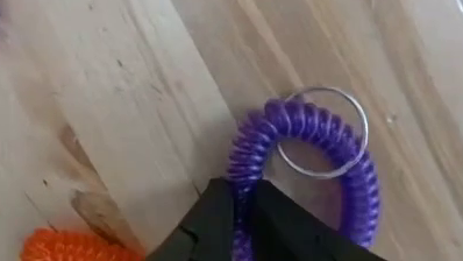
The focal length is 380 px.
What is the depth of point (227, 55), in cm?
9.5
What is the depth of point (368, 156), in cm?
9.5
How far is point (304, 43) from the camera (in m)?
0.094
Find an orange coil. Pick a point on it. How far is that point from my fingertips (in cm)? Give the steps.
Where the fingertips would meet: pixel (243, 194), depth: about 10.9 cm
Orange coil: pixel (63, 249), depth: about 10.3 cm
Ahead = object depth - fingertip depth = 10.3 - 10.9 = -0.6 cm
Right of the fingertips: about -5.0 cm
Down from the fingertips: about 1.4 cm
Straight-line distance = sqrt(ahead^2 + right^2 + down^2) = sqrt((-0.6)^2 + (-5.0)^2 + 1.4^2) = 5.2 cm
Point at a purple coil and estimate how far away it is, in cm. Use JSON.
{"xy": [290, 118], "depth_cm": 9.3}
